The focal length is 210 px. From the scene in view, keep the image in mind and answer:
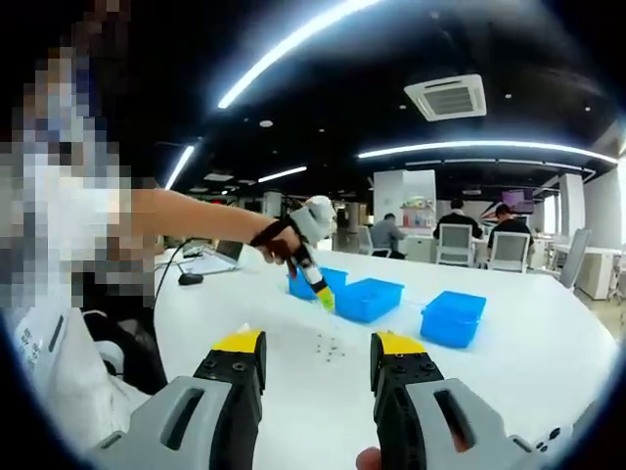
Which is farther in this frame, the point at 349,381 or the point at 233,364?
the point at 349,381

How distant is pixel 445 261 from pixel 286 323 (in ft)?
8.493

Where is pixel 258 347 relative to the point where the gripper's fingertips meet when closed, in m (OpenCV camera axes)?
(-0.040, -0.001, -0.039)

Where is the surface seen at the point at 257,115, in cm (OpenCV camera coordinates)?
(-91.0, -188.6, 272.8)

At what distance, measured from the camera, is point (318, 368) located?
0.283 metres

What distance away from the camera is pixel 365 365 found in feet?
0.937

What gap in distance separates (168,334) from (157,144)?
427.5cm

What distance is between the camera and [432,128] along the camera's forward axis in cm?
260.2

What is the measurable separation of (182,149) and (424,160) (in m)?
5.288

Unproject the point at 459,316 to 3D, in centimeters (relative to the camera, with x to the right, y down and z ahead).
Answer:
(36.4, 20.4, 40.8)

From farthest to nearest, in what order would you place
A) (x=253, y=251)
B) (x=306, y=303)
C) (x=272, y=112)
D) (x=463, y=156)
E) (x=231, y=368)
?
(x=463, y=156), (x=272, y=112), (x=253, y=251), (x=306, y=303), (x=231, y=368)

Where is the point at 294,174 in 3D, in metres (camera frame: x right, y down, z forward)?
(-0.541, -1.555, 5.037)

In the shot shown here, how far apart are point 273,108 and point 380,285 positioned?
2955 millimetres

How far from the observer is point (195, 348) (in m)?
0.295

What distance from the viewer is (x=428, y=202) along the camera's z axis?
365.2 centimetres

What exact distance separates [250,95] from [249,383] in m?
3.026

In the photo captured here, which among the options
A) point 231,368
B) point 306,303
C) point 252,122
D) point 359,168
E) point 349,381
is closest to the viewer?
point 231,368

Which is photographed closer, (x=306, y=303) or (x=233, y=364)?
(x=233, y=364)

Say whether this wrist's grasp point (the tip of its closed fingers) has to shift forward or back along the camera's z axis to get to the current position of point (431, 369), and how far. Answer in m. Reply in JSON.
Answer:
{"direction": "back", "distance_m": 0.064}

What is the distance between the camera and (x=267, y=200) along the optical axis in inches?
207.59

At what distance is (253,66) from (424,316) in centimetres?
241.5

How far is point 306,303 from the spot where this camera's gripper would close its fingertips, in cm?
45.9

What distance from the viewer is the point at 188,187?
488.9cm

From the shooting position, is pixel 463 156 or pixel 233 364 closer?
pixel 233 364

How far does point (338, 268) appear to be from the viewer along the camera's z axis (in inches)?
38.92

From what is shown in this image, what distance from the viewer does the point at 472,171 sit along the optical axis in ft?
13.123

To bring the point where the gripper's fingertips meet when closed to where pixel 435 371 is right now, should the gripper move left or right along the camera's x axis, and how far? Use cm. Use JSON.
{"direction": "right", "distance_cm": 3.8}
